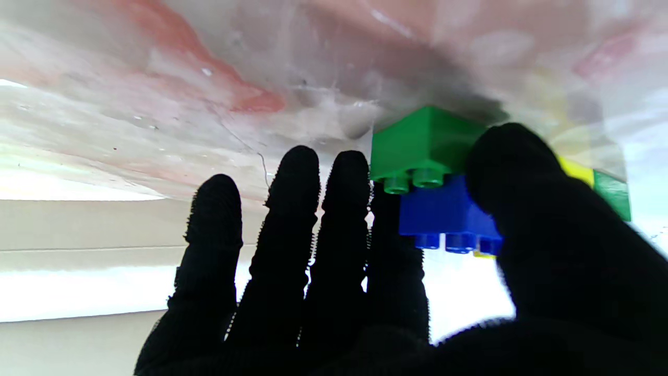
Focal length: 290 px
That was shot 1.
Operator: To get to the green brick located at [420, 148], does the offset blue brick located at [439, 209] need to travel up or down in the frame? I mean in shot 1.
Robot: Up
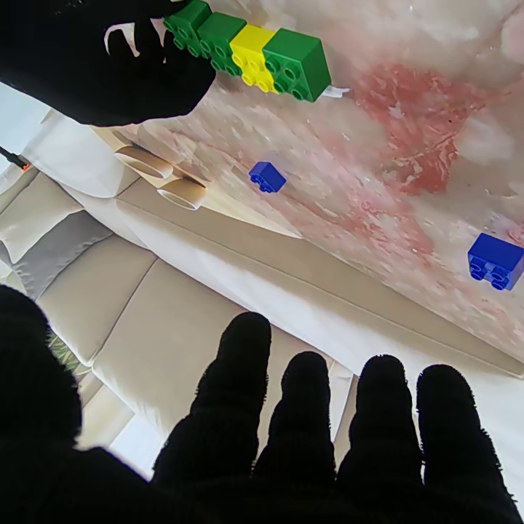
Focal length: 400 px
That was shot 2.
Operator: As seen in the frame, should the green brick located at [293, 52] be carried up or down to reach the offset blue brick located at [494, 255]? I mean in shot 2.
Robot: Down
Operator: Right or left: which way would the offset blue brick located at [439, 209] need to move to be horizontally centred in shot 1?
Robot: Left
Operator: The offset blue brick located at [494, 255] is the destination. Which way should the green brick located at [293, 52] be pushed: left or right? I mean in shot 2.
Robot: Right
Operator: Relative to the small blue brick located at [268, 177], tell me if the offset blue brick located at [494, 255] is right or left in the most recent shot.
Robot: Right
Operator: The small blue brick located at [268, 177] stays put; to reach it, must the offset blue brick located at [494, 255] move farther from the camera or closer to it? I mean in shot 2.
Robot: Farther
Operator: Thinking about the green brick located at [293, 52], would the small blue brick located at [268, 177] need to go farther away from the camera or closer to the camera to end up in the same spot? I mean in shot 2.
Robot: Closer
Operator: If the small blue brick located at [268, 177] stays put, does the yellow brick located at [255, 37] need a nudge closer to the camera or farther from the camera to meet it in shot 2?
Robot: Farther
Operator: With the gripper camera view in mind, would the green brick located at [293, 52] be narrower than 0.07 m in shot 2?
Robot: Yes
